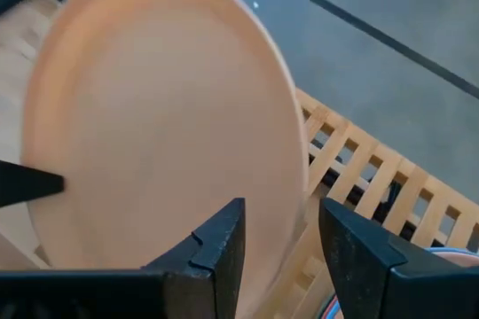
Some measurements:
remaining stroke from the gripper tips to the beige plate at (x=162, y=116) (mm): 59
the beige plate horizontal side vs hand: left
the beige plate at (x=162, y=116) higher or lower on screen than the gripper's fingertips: higher
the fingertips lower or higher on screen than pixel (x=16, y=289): higher
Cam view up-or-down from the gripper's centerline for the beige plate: up
